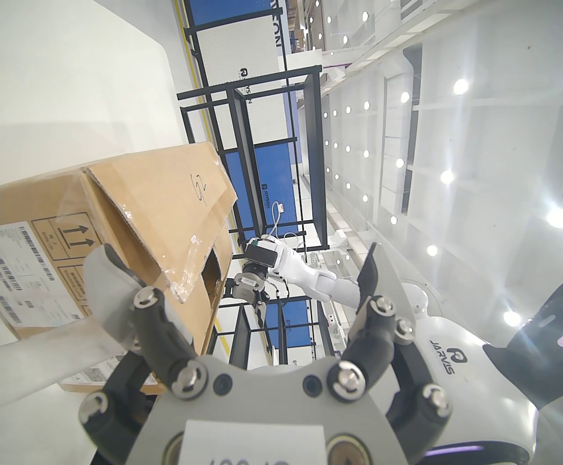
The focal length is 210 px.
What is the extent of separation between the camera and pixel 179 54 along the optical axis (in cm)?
212.2

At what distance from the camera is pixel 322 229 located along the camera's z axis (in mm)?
1107

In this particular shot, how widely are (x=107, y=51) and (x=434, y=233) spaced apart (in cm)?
597.6

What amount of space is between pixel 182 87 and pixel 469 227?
17.720 ft

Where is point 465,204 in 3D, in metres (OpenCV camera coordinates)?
(3.929, -0.640, 4.014)

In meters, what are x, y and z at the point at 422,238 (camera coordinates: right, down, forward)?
(3.714, 0.047, 4.976)

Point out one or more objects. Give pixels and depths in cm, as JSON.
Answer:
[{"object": "box", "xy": [145, 220], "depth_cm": 15.9}]

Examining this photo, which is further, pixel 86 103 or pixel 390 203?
pixel 390 203

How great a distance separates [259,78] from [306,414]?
0.959 metres

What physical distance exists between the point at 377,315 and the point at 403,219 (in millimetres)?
6352

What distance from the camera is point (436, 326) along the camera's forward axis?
44.8cm

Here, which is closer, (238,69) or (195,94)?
(195,94)

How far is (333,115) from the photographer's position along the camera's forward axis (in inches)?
270.16

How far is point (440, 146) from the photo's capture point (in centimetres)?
430.2

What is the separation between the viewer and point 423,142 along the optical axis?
463.9cm

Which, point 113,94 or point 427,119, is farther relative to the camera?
point 427,119

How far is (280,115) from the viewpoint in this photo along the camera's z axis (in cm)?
267.3

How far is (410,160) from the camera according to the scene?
5074mm
